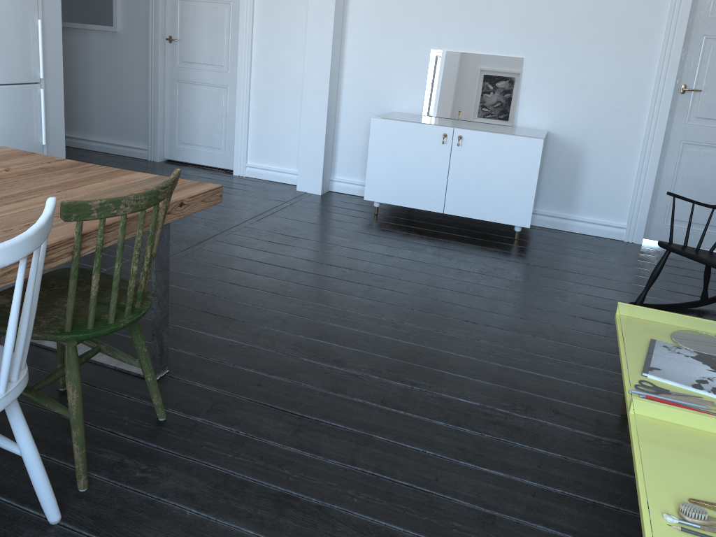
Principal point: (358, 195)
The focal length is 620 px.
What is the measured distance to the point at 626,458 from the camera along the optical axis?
6.60 ft

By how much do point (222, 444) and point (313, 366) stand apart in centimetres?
56

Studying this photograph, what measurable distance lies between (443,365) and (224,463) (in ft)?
3.33

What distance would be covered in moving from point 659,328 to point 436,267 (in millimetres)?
6614

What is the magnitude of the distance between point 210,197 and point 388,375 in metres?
0.97

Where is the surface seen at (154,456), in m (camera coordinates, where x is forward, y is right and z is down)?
(1.83, -0.60, 0.78)

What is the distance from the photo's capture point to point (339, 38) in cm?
490

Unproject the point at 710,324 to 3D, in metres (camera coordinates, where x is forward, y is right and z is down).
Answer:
(8.79, 5.04, 1.84)

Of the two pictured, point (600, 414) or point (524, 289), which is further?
point (524, 289)

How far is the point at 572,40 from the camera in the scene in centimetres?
439

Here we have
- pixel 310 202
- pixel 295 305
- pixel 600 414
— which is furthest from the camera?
pixel 310 202

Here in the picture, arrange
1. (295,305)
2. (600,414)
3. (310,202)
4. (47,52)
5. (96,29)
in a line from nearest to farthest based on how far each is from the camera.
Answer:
(600,414)
(295,305)
(47,52)
(310,202)
(96,29)

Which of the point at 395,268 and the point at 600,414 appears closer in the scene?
the point at 600,414

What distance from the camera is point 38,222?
129cm

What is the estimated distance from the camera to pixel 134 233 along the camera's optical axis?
1.74 metres

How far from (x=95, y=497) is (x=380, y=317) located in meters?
1.51

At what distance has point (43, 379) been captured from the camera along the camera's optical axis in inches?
69.2

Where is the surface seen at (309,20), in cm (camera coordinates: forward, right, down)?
(480, -38, -136)

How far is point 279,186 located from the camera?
17.2 feet

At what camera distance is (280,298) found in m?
3.00

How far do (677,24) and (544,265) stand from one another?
6.19 feet

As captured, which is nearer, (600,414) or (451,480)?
(451,480)

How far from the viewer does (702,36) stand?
13.6 ft
